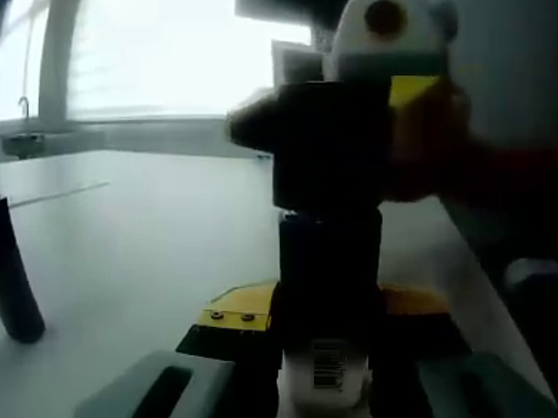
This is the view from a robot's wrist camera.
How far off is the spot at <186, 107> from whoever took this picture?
138.4 centimetres
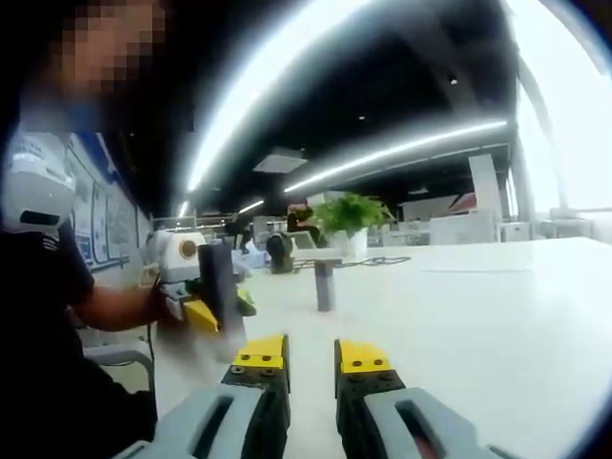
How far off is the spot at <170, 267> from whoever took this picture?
23.3 centimetres
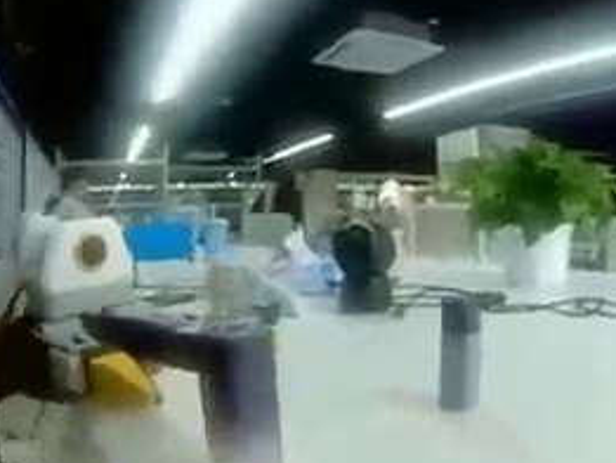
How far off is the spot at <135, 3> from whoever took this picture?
347.3 centimetres
